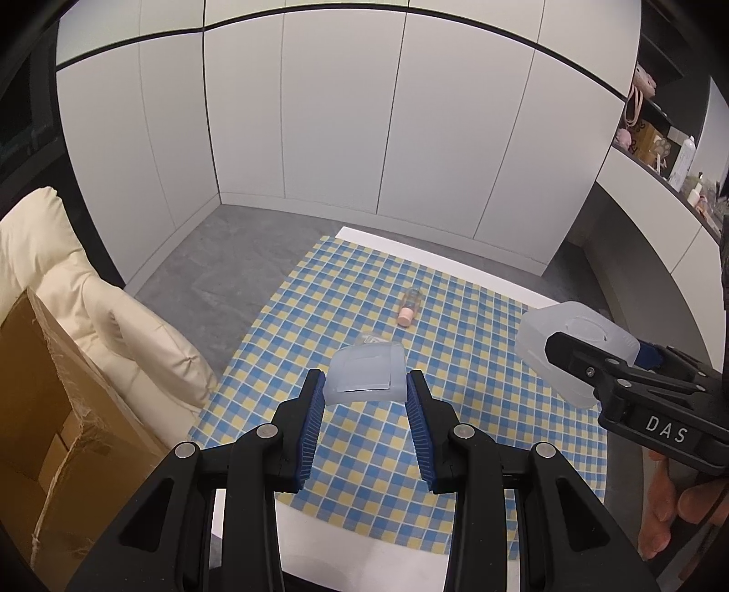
<question>depth of the small bottle seen at (409, 306)
Measure in cm.</question>
<answer>About 39 cm</answer>
<question>If you stretched a string from the small frosted lid seen at (365, 375) straight to the small bottle seen at (409, 306), how long would it be? Measure in cm.</question>
<answer>About 28 cm</answer>
<question>Now find how far the checked cloth seen at (374, 437) is from the surface at (574, 241). Measure in cm.</question>
<answer>About 205 cm</answer>
<question>Which is nearest the camera out of the small frosted lid seen at (365, 375) and the checked cloth seen at (374, 437)?</question>
<answer>The small frosted lid</answer>
<question>Is the surface at (185, 290) nearer the camera than the surface at (202, 453), or is it the reverse?</question>
<answer>The surface at (202, 453)</answer>
<question>Is the surface at (574, 241) more distant from the camera than 70 cm?</question>
<answer>Yes</answer>
<question>Please report the distance between the lens and the surface at (337, 76). Measure in cm.</question>
<answer>About 79 cm</answer>
<question>The surface at (513, 273) closer than 300 cm to the lens?</question>
<answer>Yes</answer>
